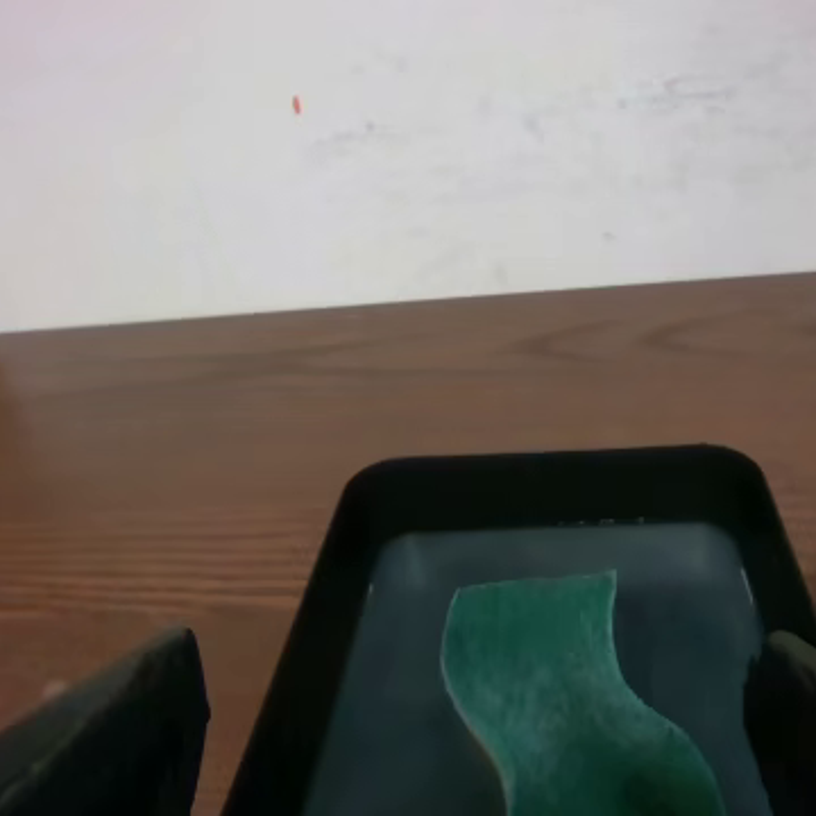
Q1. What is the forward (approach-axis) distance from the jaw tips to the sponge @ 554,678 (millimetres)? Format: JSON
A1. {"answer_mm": 115}

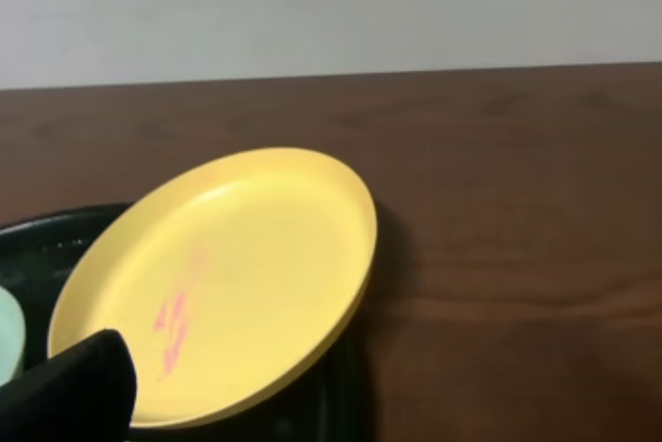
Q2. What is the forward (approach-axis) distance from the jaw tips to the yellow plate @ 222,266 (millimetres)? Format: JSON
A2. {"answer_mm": 219}

